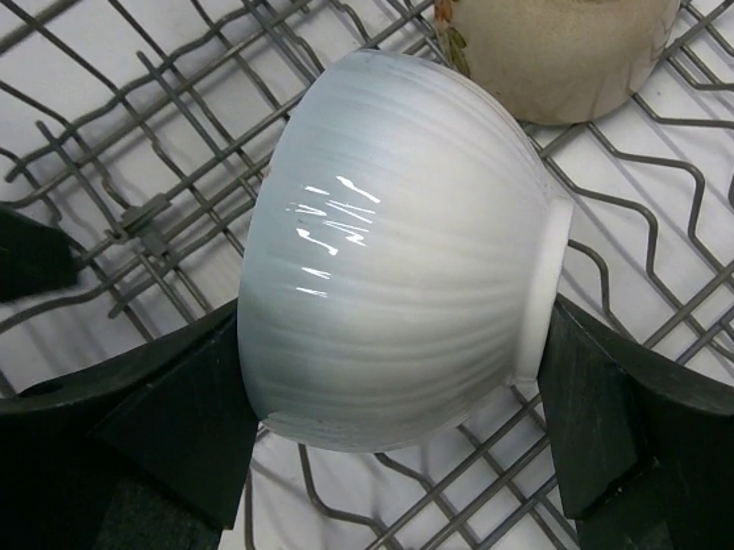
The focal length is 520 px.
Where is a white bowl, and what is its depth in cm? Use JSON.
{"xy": [409, 226], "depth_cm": 10.8}
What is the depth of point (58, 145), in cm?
25.0
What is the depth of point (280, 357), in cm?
11.1
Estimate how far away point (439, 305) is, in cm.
11.1
